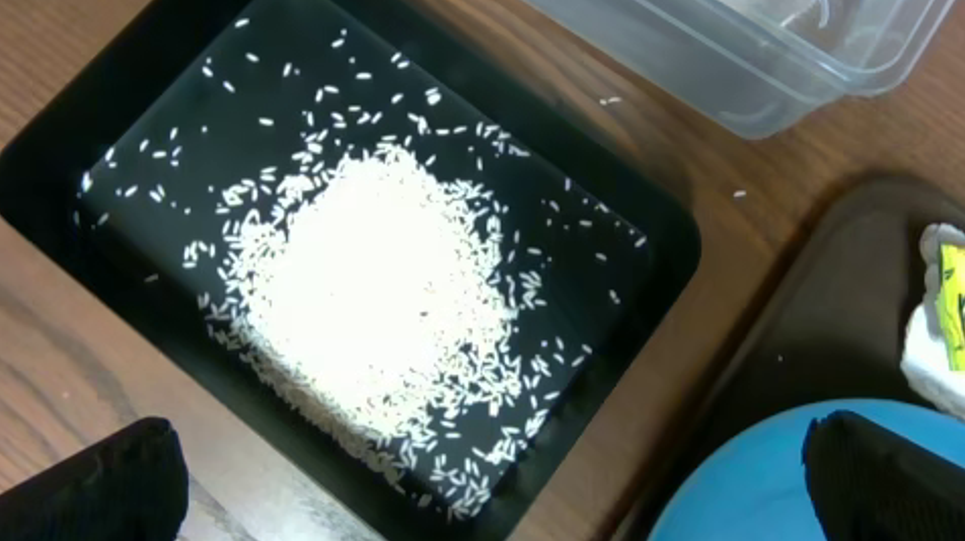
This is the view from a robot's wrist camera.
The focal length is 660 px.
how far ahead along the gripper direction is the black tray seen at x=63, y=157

approximately 216 millimetres

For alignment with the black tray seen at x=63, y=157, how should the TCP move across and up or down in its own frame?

201 millimetres left, then 37 millimetres down

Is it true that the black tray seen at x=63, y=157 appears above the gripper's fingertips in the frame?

yes

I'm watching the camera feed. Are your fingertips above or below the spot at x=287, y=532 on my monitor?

above

